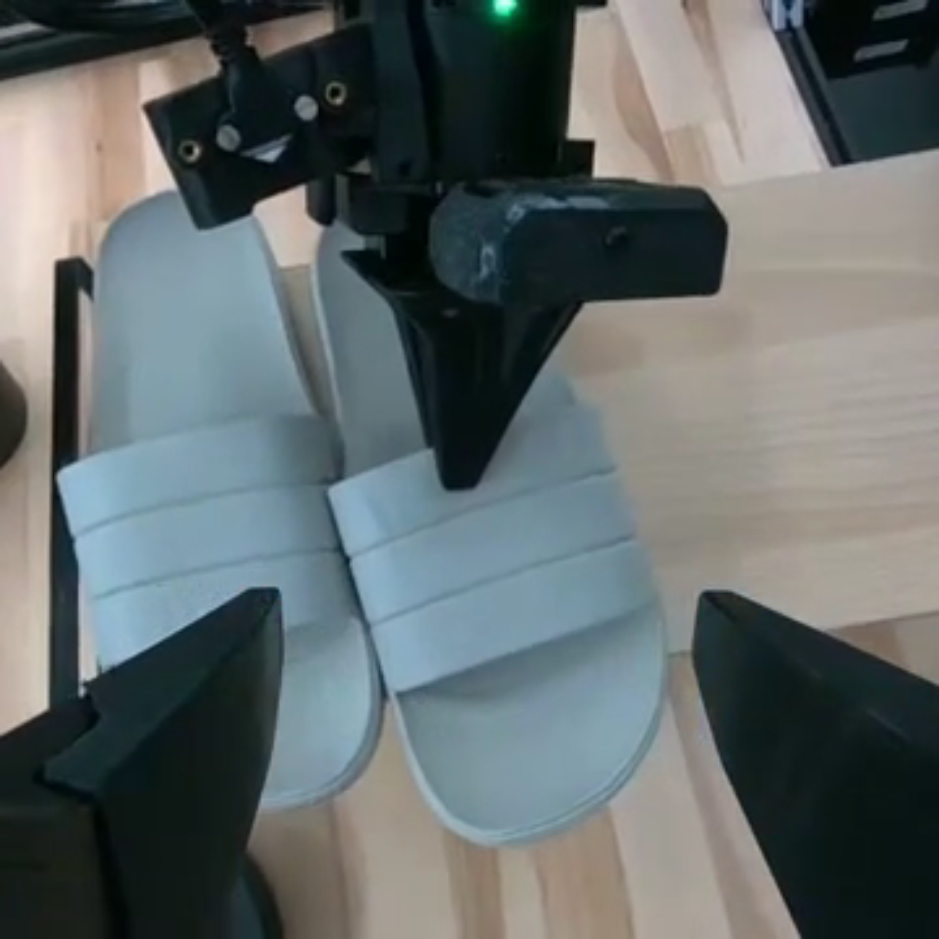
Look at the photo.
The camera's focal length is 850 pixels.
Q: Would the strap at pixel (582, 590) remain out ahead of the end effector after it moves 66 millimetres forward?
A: yes
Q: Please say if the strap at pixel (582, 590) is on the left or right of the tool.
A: right
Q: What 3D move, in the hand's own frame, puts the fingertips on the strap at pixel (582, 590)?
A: right 43 millimetres, down 70 millimetres and forward 145 millimetres
